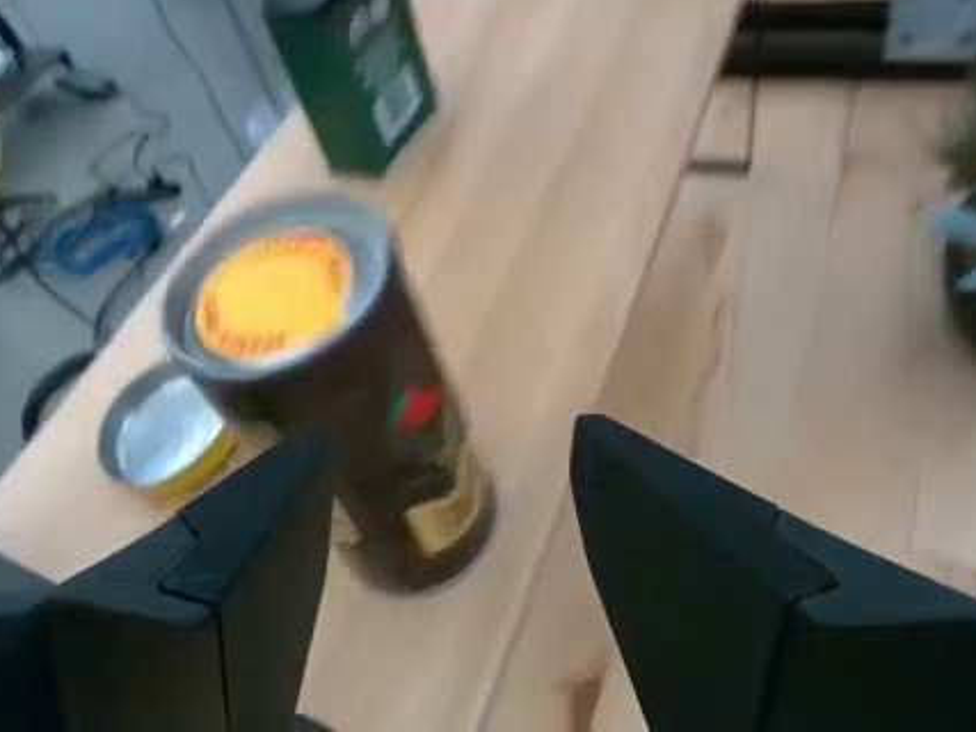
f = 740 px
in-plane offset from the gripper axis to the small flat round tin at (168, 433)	left: 3.4 in / down: 2.5 in
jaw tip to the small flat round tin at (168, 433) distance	6.5 in
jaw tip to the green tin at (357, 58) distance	8.7 in
